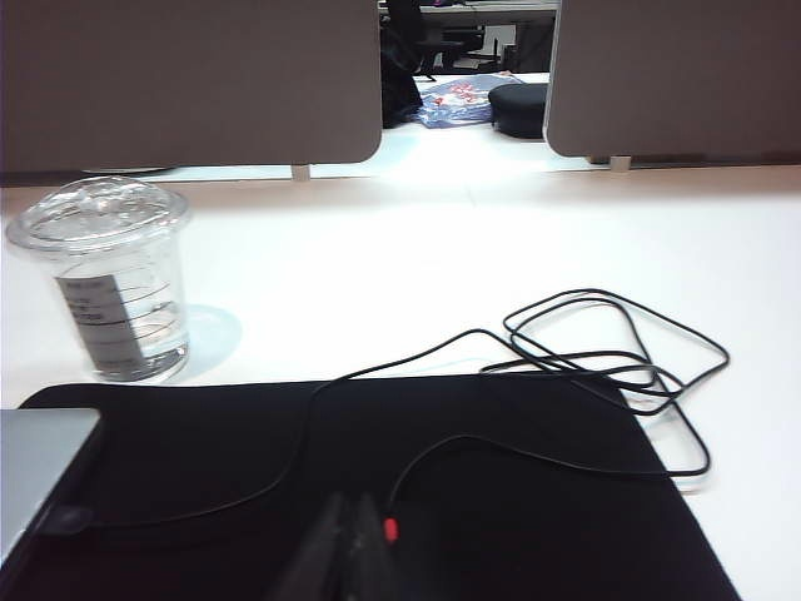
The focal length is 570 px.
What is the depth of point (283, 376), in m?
0.365
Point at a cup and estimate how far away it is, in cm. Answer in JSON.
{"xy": [102, 234], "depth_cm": 30.6}
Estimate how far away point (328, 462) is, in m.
0.294
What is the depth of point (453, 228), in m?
0.567
